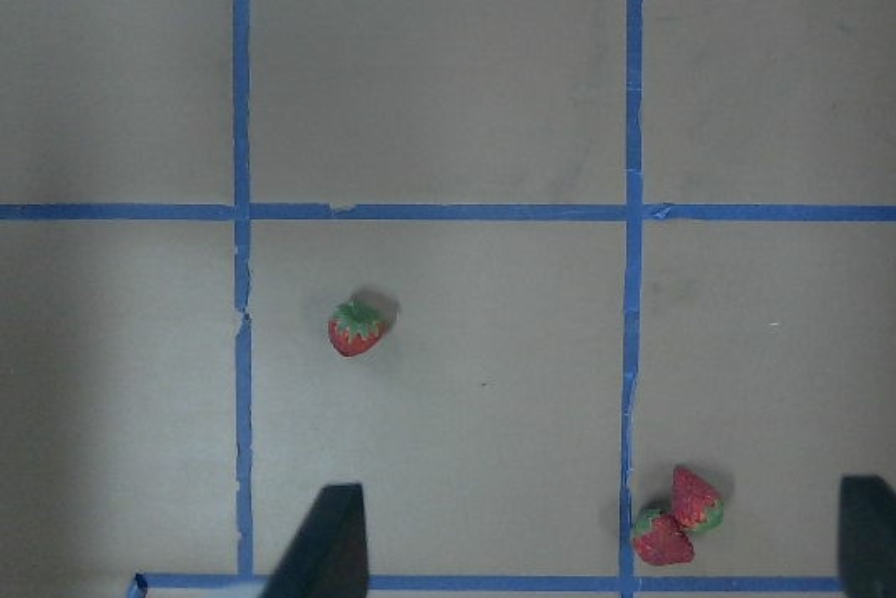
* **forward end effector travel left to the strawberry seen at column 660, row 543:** 29.4 cm
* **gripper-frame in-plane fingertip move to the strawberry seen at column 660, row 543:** 5.9 cm right, then 16.9 cm down
